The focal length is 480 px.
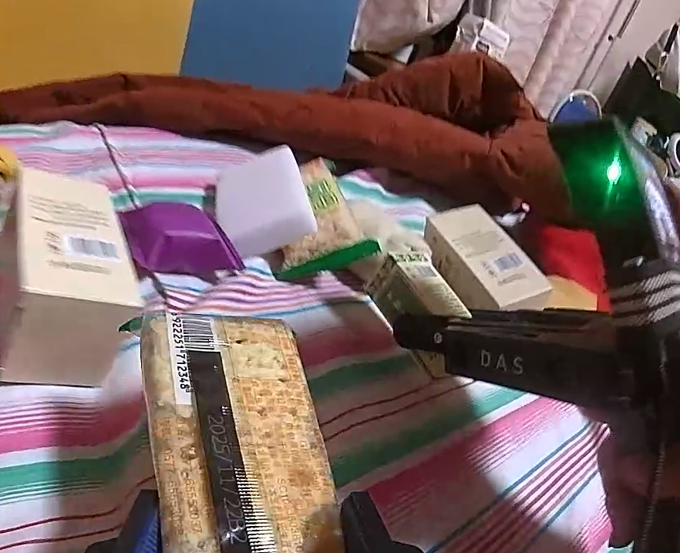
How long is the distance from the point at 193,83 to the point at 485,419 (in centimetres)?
45.9

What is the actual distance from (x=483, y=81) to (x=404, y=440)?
0.47 metres

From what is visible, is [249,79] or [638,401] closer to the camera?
[638,401]

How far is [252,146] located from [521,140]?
27.3 cm

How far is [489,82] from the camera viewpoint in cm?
53.5

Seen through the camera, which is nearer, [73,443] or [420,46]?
[73,443]

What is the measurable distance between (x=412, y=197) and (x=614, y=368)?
370 mm

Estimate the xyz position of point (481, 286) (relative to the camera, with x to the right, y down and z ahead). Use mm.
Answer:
(93, 4, 304)

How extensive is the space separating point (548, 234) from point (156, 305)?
0.40 m

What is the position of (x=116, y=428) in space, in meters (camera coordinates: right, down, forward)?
(-0.089, 0.059, 0.168)

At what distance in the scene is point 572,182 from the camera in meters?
0.15

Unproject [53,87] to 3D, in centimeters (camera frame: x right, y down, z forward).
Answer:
(-30.2, -23.1, 43.4)

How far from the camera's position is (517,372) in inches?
6.18

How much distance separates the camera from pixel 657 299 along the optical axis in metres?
0.13

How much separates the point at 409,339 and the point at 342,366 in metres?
0.04

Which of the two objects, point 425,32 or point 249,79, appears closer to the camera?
point 249,79

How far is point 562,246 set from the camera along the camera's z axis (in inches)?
17.59

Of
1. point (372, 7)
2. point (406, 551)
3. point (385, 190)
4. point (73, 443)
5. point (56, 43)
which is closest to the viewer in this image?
point (406, 551)

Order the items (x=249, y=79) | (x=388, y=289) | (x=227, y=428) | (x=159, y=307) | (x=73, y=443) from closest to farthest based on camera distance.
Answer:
(x=227, y=428) → (x=73, y=443) → (x=159, y=307) → (x=388, y=289) → (x=249, y=79)

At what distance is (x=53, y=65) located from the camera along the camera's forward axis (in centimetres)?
68.2

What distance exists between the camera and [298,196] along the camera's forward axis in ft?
0.91

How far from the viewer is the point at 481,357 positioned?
168 mm

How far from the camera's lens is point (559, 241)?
45.1 centimetres
